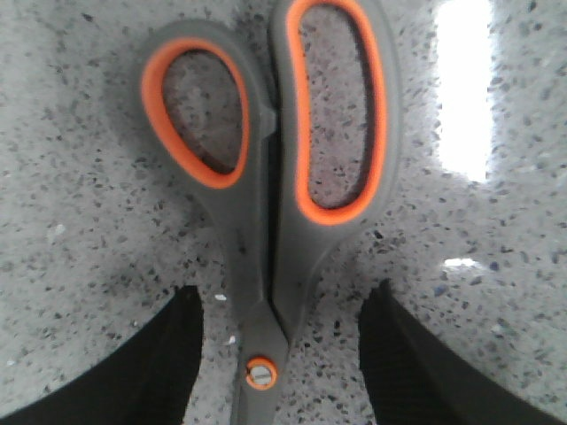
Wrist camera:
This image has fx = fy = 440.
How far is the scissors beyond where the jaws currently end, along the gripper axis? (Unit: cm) The scissors: 2.3 cm.
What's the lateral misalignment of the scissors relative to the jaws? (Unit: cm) Estimate: 0.3 cm to the left.
